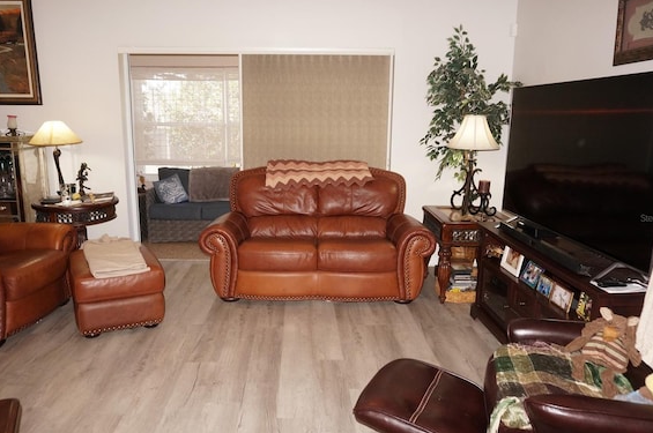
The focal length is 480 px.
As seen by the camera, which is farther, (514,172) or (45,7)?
(45,7)

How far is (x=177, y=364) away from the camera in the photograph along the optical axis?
285 centimetres

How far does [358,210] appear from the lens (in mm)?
4237

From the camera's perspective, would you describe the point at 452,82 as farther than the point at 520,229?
Yes

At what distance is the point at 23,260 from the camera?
316 cm

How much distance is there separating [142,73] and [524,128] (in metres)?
5.34

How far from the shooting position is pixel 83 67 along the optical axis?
4575 mm

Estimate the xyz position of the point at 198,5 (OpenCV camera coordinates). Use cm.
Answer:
(-120, -197, 447)

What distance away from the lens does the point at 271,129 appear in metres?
4.83

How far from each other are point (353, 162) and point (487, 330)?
184 centimetres

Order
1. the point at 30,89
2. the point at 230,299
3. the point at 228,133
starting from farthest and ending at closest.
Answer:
1. the point at 228,133
2. the point at 30,89
3. the point at 230,299

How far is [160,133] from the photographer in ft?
22.2

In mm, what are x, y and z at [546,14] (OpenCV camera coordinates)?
(1763, -1626, 3932)

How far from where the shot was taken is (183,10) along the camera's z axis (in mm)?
4474

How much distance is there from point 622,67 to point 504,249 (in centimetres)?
129

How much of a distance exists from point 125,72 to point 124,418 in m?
3.51

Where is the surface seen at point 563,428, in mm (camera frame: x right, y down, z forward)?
(691, 621, 1427)

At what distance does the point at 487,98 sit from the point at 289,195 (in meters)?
1.87

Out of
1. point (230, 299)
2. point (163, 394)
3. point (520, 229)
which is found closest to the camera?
point (163, 394)

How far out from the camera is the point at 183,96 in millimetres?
6696

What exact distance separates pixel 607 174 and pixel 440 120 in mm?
2098

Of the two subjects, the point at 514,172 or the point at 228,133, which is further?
the point at 228,133

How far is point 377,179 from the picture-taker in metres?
4.29
